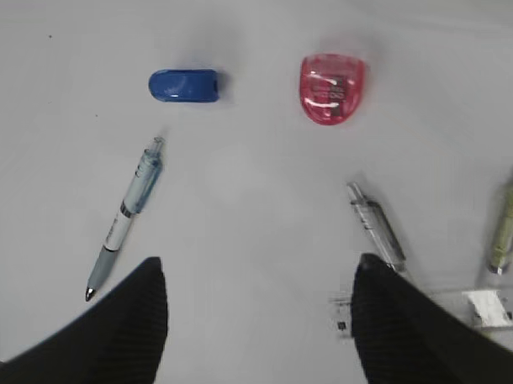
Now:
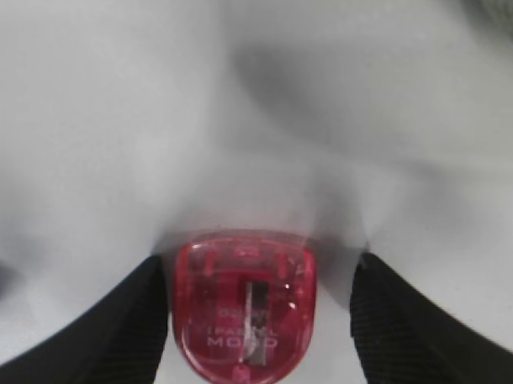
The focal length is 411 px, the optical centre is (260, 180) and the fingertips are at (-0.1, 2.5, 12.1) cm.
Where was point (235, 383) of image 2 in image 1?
[323, 120]
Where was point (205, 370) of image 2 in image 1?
[310, 110]
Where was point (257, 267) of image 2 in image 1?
[338, 65]
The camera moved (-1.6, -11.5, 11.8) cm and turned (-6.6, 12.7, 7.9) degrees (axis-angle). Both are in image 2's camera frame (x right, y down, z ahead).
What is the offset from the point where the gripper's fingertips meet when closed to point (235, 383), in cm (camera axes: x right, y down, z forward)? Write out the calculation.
In image 1: (323, 120)
Lens distortion: small
With the camera's turn undone = (323, 120) rotated by (6.6, -12.7, -7.9) degrees = (220, 69)
Parallax in y = 69 − 383 = -314 px
Pixels from centre = 69 − 180 = -111 px
Depth = (focal length × move down − pixels from centre × move ahead) / parallax = (411 × (-11.5) − (-111) × 11.8) / (-314) = (-4726.5 − (-1309.8)) / (-314) = -3416.7 / (-314) = 10.9 cm
Right of the camera = (x − centre x) × depth / focal length = (235 − 260) × 10.9 / 411 = -0.7 cm
Down from the camera = (y − centre y) × depth / focal length = (383 − 180) × 10.9 / 411 = 5.4 cm
Offset = (right, down, depth) − fingertips = (-0.7, 5.4, 10.9) − (-0.1, 2.5, 12.1) = (-0.6, 2.9, -1.2) cm
Between the fingers? no
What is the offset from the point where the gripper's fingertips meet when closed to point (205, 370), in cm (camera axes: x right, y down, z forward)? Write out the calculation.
In image 1: (310, 110)
Lens distortion: small
With the camera's turn undone = (310, 110) rotated by (6.6, -12.7, -7.9) degrees = (205, 60)
Parallax in y = 60 − 370 = -310 px
Pixels from centre = 60 − 180 = -120 px
Depth = (focal length × move down − pixels from centre × move ahead) / parallax = (411 × (-11.5) − (-120) × 11.8) / (-310) = (-4726.5 − (-1416)) / (-310) = -3310.5 / (-310) = 10.7 cm
Right of the camera = (x − centre x) × depth / focal length = (205 − 260) × 10.7 / 411 = -1.4 cm
Down from the camera = (y − centre y) × depth / focal length = (370 − 180) × 10.7 / 411 = 4.9 cm
Offset = (right, down, depth) − fingertips = (-1.4, 4.9, 10.7) − (-0.1, 2.5, 12.1) = (-1.3, 2.4, -1.4) cm
Between the fingers? maybe
